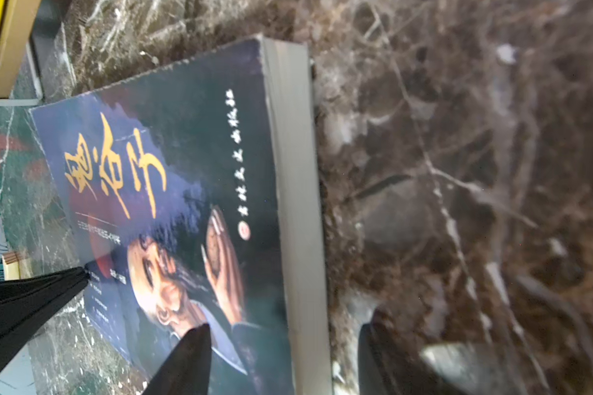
**Question:** how to center the jaws on the navy book at (x=190, y=195)? left or right, up or down, how much
Report lengths in m.
**Answer:** 0.036 metres left and 0.018 metres up.

**Question:** Would the navy book at (x=190, y=195) remain out ahead of the end effector after it moves 0.06 metres forward? (yes/no)
**Answer:** No.

